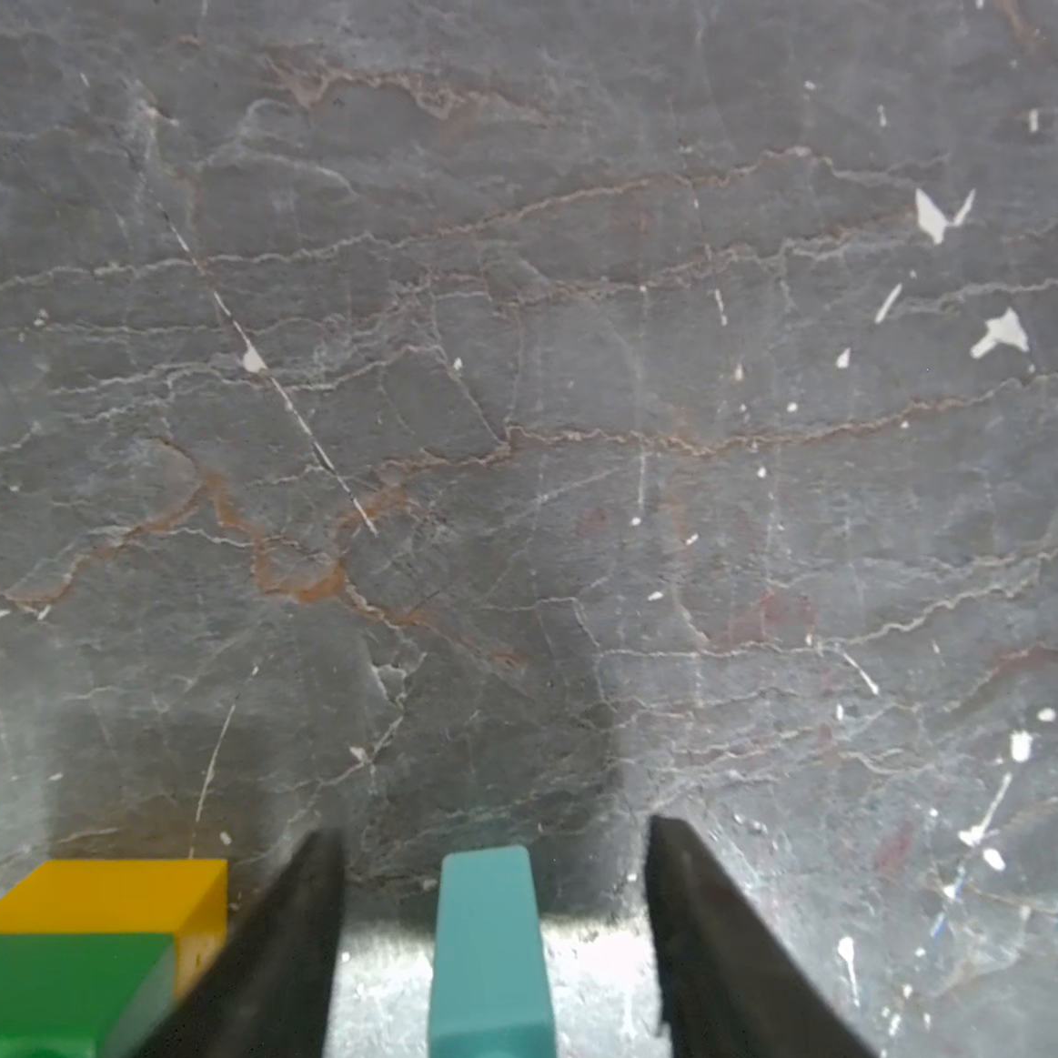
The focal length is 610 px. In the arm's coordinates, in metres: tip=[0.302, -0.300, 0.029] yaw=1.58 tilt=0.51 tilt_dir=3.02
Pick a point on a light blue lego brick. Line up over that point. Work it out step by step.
Light blue lego brick: at (488, 954)
Spot straight below the gripper: (497, 867)
Error right in the picture ≈ -0.002 m
Error up in the picture ≈ -0.005 m
Picture right, in the arm's axes = (cos(yaw), sin(yaw)) = (cos(1.58), sin(1.58)) = (-0.009, 1.000)
Picture up, in the arm's axes = (-sin(yaw), cos(yaw)) = (-1.000, -0.009)
Move = error right · picture right + error up · picture up = -0.002 · (-0.009, 1.000) + (-0.005) · (-1.000, -0.009) = (0.005, -0.002) m
Target = tip + move = (0.302, -0.300) + (0.005, -0.002) = (0.307, -0.302) m
Distance to move = √(0.005² + (-0.002)²) = 0.005 m
Lined up already (within 0.02 m)? 0.005 < 0.02, so yes
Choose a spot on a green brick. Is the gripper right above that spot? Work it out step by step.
Green brick: at (4, 1012)
Spot straight below the gripper: (497, 867)
Error right in the picture ≈ -0.061 m
Error up in the picture ≈ -0.005 m
Picture right, in the arm's axes = (cos(yaw), sin(yaw)) = (cos(1.58), sin(1.58)) = (-0.009, 1.000)
Picture up, in the arm's axes = (-sin(yaw), cos(yaw)) = (-1.000, -0.009)
Move = error right · picture right + error up · picture up = -0.061 · (-0.009, 1.000) + (-0.005) · (-1.000, -0.009) = (0.006, -0.061) m
Target = tip + move = (0.302, -0.300) + (0.006, -0.061) = (0.308, -0.361) m
Distance to move = √(0.006² + (-0.061)²) = 0.061 m
Lined up (within 0.02 m)? 0.061 ≥ 0.02, so no
